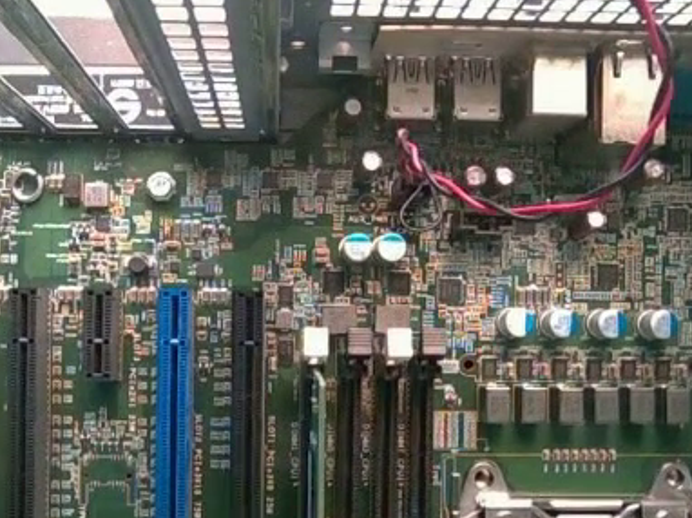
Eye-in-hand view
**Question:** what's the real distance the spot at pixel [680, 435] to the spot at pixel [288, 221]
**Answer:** 13.1 cm

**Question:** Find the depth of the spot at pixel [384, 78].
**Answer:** 20.0 cm

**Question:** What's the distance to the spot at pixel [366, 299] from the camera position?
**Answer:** 20.7 cm

